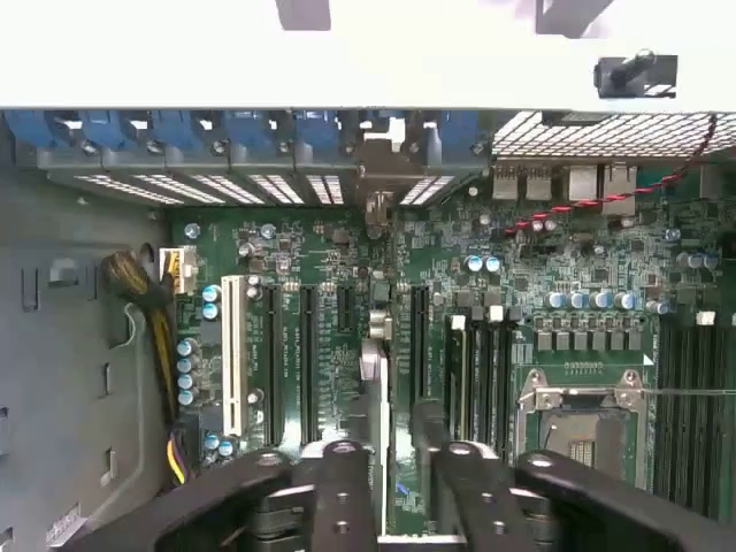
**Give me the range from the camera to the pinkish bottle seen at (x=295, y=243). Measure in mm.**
I can't find the pinkish bottle in this picture.

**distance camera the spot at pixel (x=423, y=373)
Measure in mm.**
253 mm from the camera.

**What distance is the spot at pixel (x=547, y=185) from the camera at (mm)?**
Estimated at 236 mm.

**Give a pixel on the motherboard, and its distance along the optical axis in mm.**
(x=334, y=344), 252 mm

